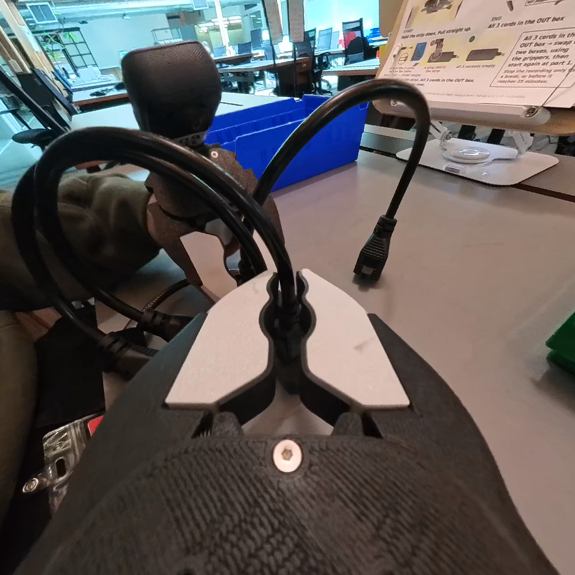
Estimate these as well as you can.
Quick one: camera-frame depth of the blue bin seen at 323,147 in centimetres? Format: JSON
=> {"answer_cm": 45.0}
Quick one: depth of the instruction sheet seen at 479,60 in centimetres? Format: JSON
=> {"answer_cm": 32.7}
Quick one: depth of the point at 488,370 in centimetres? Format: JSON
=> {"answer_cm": 18.4}
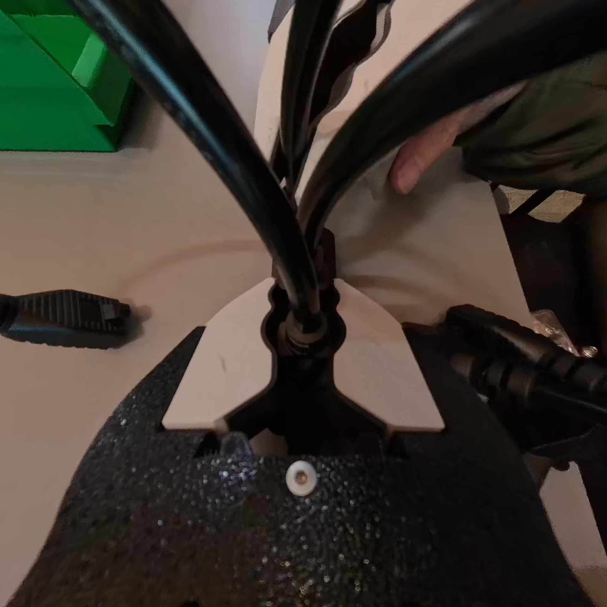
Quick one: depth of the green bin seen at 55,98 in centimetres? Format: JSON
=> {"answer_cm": 16.7}
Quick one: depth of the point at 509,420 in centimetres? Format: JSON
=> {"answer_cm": 12.7}
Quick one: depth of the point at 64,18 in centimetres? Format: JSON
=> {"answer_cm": 26.5}
